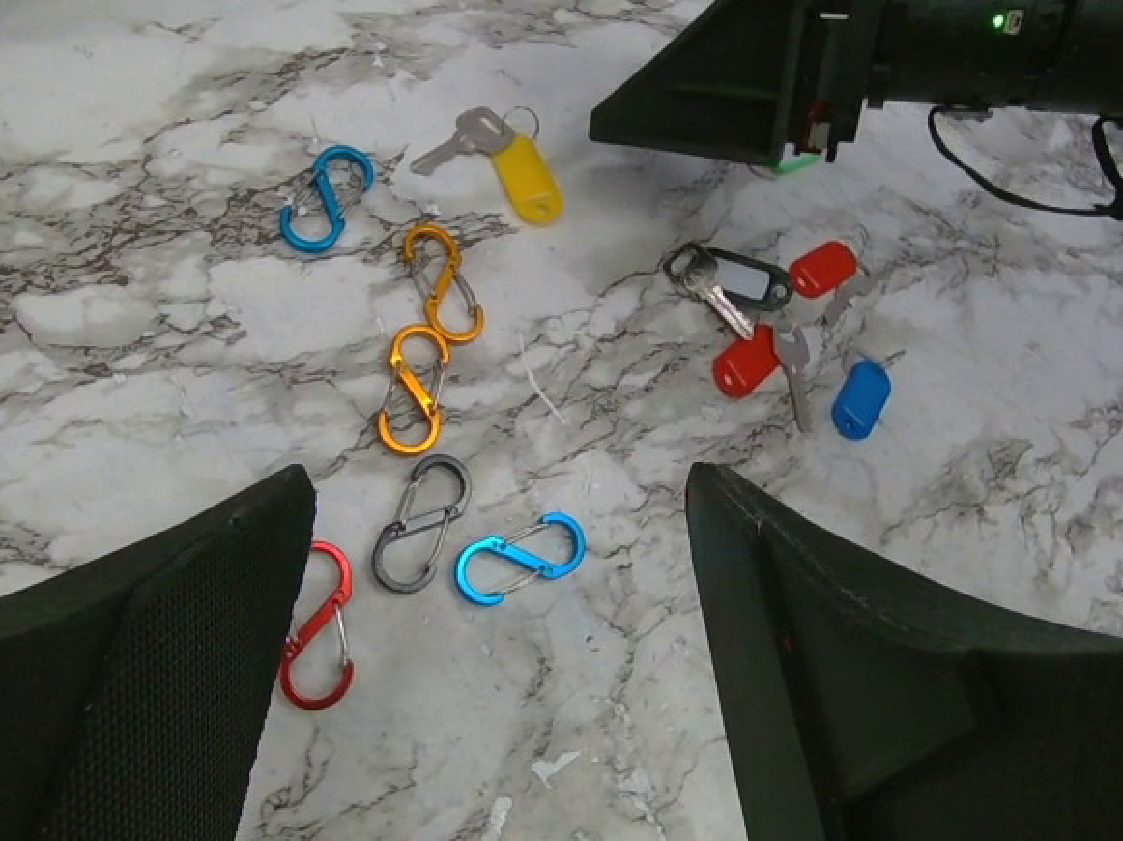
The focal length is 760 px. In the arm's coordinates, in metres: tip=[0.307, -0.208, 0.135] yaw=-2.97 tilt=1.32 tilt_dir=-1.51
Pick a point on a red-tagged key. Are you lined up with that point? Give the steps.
Red-tagged key: at (747, 362)
Spot straight below the gripper: (381, 581)
Error right in the image ≈ 0.159 m
Error up in the image ≈ 0.106 m
Image right, in the arm's axes = (cos(yaw), sin(yaw)) = (cos(-2.97), sin(-2.97)) = (-0.985, -0.171)
Image up, in the arm's axes = (-sin(yaw), cos(yaw)) = (0.171, -0.985)
Move = error right · image right + error up · image up = 0.159 · (-0.985, -0.171) + 0.106 · (0.171, -0.985) = (-0.138, -0.132) m
Goal = tip + move = (0.307, -0.208) + (-0.138, -0.132) = (0.169, -0.340) m
Length of the move = √((-0.138)² + (-0.132)²) = 0.191 m
Lined up (within 0.02 m)? 0.191 ≥ 0.02, so no
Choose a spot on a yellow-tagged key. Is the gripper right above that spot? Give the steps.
Yellow-tagged key: at (522, 173)
Spot straight below the gripper: (381, 581)
Error right in the image ≈ 0.048 m
Error up in the image ≈ 0.179 m
Image right, in the arm's axes = (cos(yaw), sin(yaw)) = (cos(-2.97), sin(-2.97)) = (-0.985, -0.171)
Image up, in the arm's axes = (-sin(yaw), cos(yaw)) = (0.171, -0.985)
Move = error right · image right + error up · image up = 0.048 · (-0.985, -0.171) + 0.179 · (0.171, -0.985) = (-0.017, -0.185) m
Goal = tip + move = (0.307, -0.208) + (-0.017, -0.185) = (0.290, -0.393) m
Length of the move = √((-0.017)² + (-0.185)²) = 0.186 m
Lined up (within 0.02 m)? 0.186 ≥ 0.02, so no
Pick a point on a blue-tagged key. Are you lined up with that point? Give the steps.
Blue-tagged key: at (859, 406)
Spot straight below the gripper: (381, 581)
Error right in the image ≈ 0.221 m
Error up in the image ≈ 0.094 m
Image right, in the arm's axes = (cos(yaw), sin(yaw)) = (cos(-2.97), sin(-2.97)) = (-0.985, -0.171)
Image up, in the arm's axes = (-sin(yaw), cos(yaw)) = (0.171, -0.985)
Move = error right · image right + error up · image up = 0.221 · (-0.985, -0.171) + 0.094 · (0.171, -0.985) = (-0.202, -0.130) m
Goal = tip + move = (0.307, -0.208) + (-0.202, -0.130) = (0.105, -0.338) m
Length of the move = √((-0.202)² + (-0.130)²) = 0.240 m
Lined up (within 0.02 m)? 0.240 ≥ 0.02, so no
